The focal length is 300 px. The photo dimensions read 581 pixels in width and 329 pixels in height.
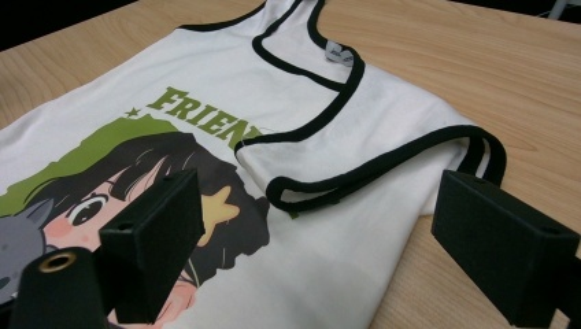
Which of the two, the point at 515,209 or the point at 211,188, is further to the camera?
the point at 211,188

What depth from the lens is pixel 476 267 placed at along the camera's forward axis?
0.078 m

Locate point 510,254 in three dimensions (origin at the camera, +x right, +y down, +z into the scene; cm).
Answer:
(5.0, 2.1, 6.7)

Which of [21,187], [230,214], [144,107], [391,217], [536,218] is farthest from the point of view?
[144,107]

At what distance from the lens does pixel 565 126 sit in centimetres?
18.9

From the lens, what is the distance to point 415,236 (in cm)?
14.9

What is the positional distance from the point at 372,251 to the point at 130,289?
10.1 centimetres

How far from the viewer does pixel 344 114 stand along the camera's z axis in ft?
0.639

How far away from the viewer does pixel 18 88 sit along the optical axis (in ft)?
0.968

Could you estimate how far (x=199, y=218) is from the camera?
0.314ft

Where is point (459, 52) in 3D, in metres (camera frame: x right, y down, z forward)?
(0.148, -0.097, 0.258)

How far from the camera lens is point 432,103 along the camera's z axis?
0.592 feet

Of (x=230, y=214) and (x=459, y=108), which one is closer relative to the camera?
(x=230, y=214)

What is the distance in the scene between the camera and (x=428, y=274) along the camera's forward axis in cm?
13.6

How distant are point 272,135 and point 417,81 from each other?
0.135 m

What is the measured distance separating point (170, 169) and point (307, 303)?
121mm

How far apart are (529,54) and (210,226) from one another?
287 mm

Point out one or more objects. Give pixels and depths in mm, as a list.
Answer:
- folded strap (384, 165): 160 mm
